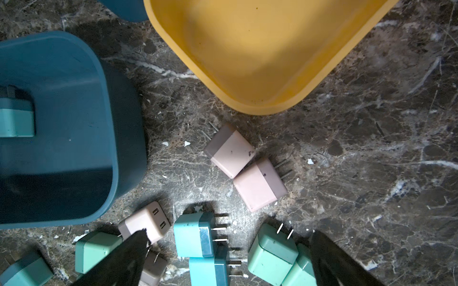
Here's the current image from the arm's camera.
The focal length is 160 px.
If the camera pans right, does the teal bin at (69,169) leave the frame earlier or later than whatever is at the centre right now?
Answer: earlier
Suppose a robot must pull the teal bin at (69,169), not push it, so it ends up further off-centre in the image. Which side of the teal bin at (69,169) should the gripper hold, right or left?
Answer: left
